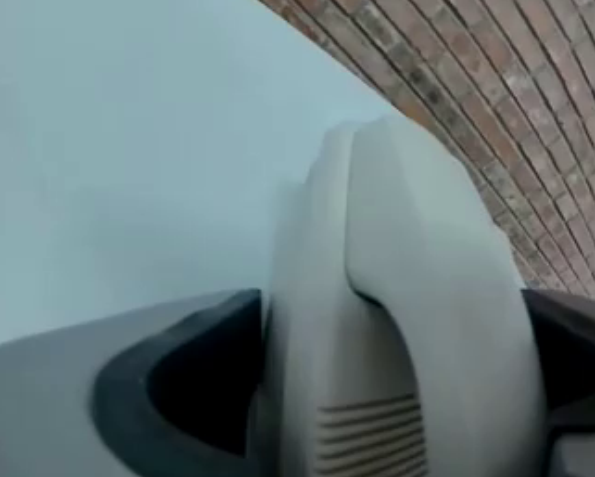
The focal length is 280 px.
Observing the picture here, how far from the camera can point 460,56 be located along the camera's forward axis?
0.41 meters

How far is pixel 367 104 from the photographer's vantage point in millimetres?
316

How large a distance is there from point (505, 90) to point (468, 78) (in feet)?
0.30

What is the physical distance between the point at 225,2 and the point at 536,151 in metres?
0.71

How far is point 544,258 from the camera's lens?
2.342 feet

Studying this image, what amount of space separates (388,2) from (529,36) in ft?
1.01

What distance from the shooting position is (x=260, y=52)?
21.4 centimetres

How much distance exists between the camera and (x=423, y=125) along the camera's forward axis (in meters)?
0.54

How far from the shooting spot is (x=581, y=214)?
559mm

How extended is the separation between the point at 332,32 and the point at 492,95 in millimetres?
378

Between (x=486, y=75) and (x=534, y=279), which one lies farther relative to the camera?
(x=534, y=279)

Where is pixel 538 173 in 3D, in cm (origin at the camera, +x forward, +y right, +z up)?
(52.4, 60.3, 13.6)

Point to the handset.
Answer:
(456, 327)

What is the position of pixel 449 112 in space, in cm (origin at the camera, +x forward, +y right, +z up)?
(50.3, 32.4, 26.9)

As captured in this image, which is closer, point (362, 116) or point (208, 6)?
point (208, 6)

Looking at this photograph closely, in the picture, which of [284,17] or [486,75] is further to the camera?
[284,17]

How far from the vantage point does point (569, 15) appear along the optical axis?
0.26 m

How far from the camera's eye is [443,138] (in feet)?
1.80
